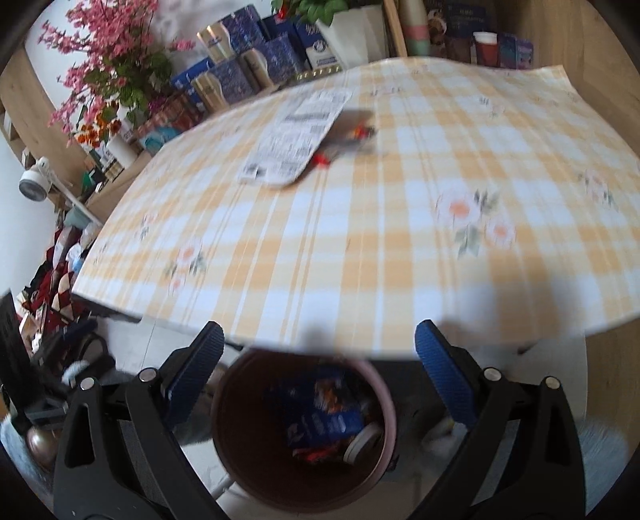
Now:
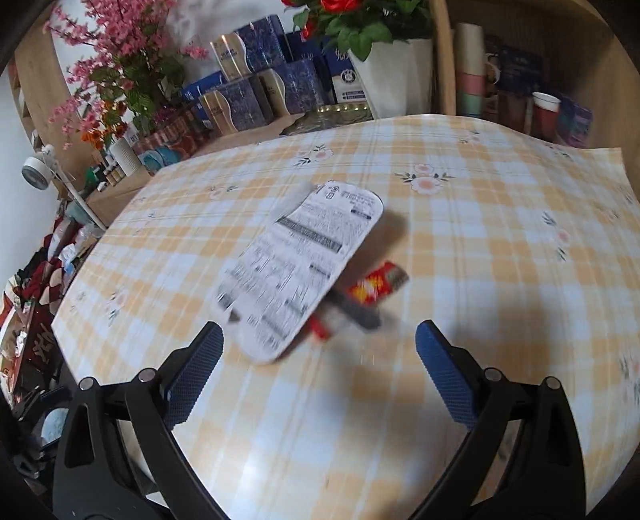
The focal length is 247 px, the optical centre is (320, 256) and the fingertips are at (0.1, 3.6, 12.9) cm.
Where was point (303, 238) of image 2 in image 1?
[303, 120]
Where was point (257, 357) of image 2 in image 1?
[282, 181]
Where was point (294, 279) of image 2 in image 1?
[301, 138]
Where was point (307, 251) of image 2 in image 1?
[306, 124]
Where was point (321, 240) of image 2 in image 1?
[315, 116]
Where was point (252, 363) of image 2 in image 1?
[278, 189]
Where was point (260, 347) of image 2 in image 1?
[282, 176]
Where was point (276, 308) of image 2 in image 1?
[291, 155]
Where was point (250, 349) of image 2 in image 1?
[275, 181]
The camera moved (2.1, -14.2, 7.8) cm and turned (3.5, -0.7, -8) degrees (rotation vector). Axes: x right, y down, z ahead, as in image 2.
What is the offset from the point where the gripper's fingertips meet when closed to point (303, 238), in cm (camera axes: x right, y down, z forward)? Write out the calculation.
In image 1: (303, 120)
Lens distortion: too large to triangulate
Depth: about 21.3 cm
Right of the camera = (x - centre x) * depth / focal length = (303 - 320) * 21.3 / 247 = -1.5 cm
Down from the camera = (y - centre y) * depth / focal length = (238 - 256) * 21.3 / 247 = -1.6 cm
Offset = (right, down, depth) - fingertips = (-1.5, -1.6, 21.3) - (0.1, 3.6, 12.9) = (-1.6, -5.2, 8.4) cm
Would closing now pinch that exact spot? no
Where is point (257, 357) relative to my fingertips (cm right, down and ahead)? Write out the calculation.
In image 1: (282, 181)
Lens distortion: too large to triangulate
Depth: about 17.1 cm
Right of the camera: about -4.7 cm
Down from the camera: about 7.6 cm
Offset = (right, down, depth) - fingertips = (-4.7, 7.6, 17.1) - (0.1, 3.6, 12.9) = (-4.8, 4.0, 4.2) cm
Would closing now pinch that exact spot? no
